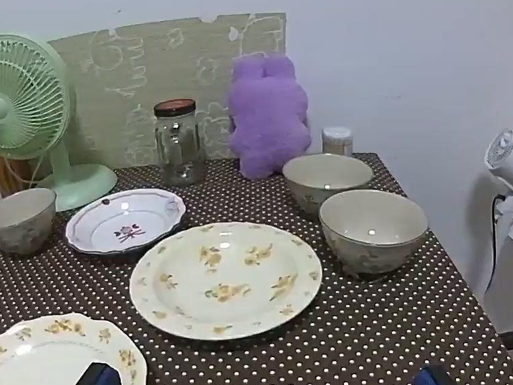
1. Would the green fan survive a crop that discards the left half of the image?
No
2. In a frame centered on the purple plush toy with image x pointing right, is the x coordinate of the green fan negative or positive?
Negative
